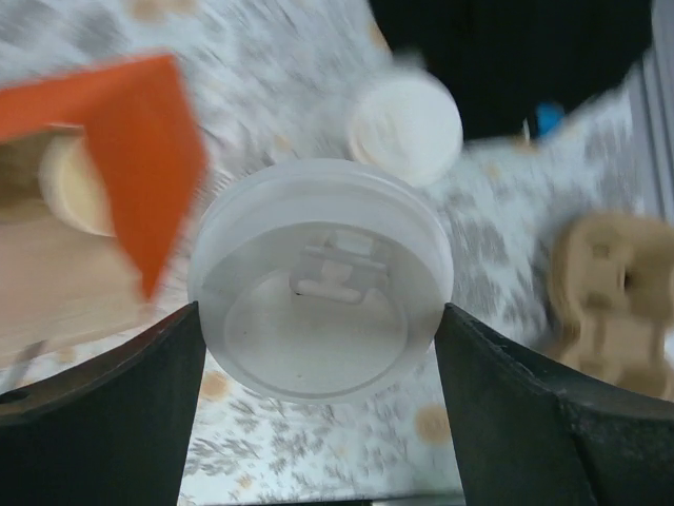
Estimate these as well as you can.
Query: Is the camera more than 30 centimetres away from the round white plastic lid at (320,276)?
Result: no
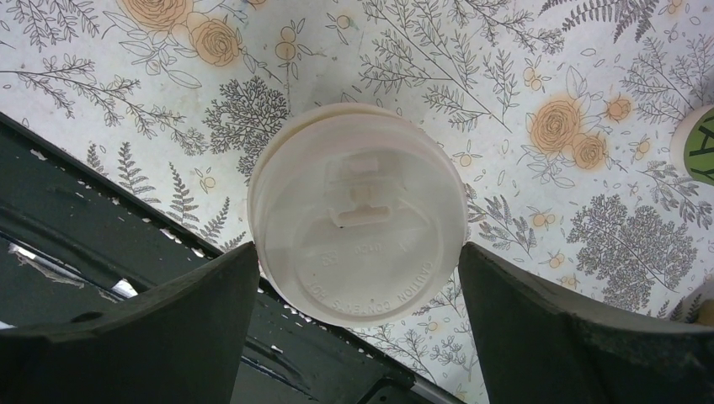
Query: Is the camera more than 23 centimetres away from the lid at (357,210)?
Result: no
